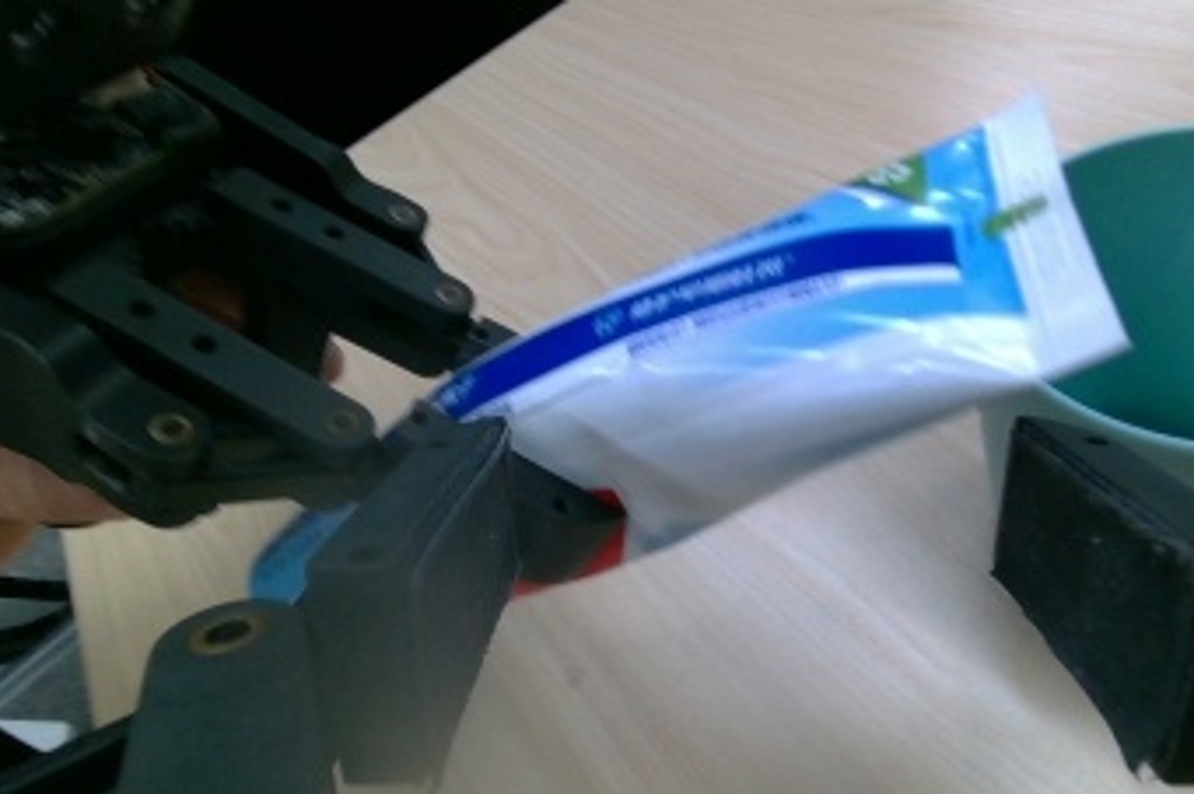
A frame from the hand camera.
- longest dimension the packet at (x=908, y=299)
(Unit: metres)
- 0.082 metres
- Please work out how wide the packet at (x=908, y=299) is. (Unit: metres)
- 0.034 metres
